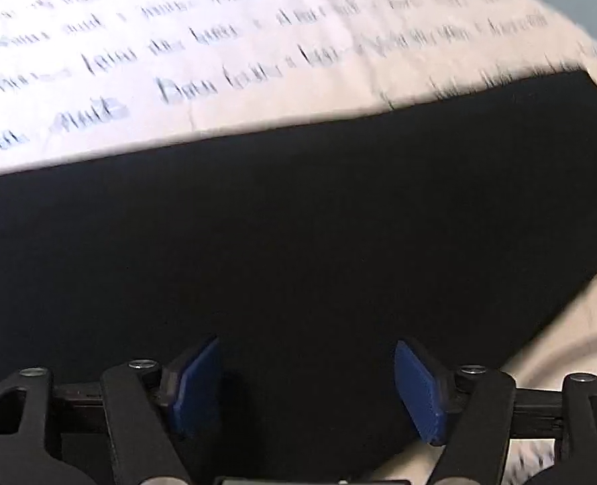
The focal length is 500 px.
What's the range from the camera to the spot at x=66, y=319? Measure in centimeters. 16.9
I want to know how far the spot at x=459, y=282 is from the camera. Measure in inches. 7.9
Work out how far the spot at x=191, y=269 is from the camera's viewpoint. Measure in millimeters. 192
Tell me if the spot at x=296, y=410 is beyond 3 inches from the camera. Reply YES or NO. YES
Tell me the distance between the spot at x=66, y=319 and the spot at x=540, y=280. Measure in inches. 7.7
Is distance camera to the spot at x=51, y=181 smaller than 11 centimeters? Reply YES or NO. NO
